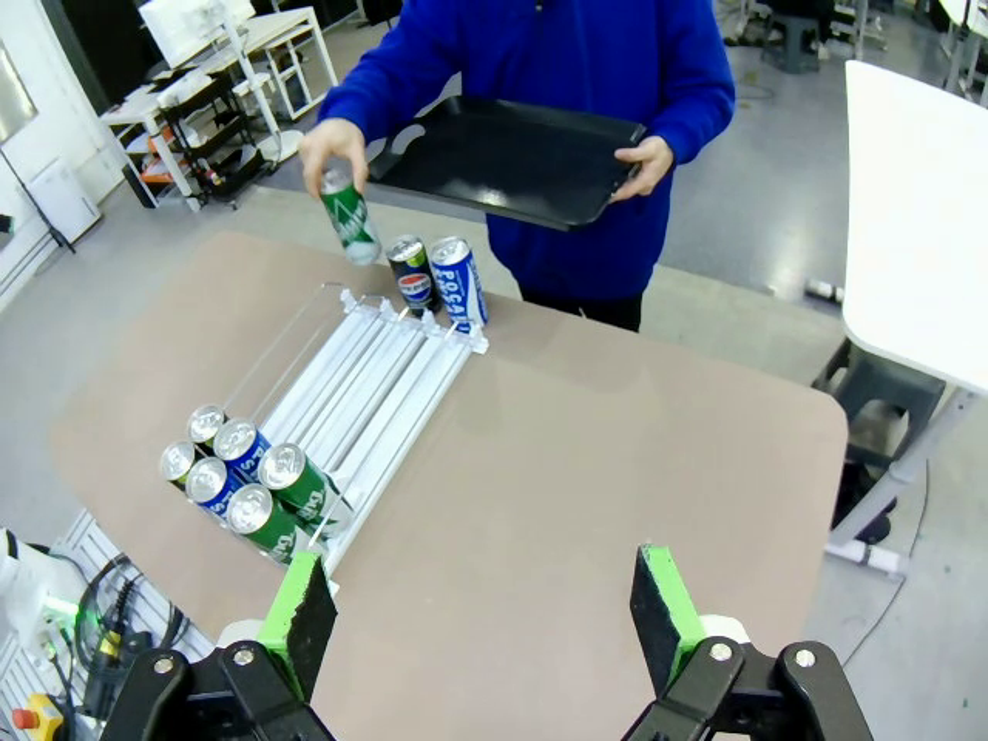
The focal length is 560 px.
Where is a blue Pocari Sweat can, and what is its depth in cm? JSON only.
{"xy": [454, 269], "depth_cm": 67.6}
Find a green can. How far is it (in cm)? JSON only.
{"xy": [345, 204], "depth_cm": 68.3}
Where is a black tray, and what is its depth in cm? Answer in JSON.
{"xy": [541, 165], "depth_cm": 77.8}
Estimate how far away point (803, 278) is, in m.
1.885
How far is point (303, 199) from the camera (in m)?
2.680
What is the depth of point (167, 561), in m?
0.635
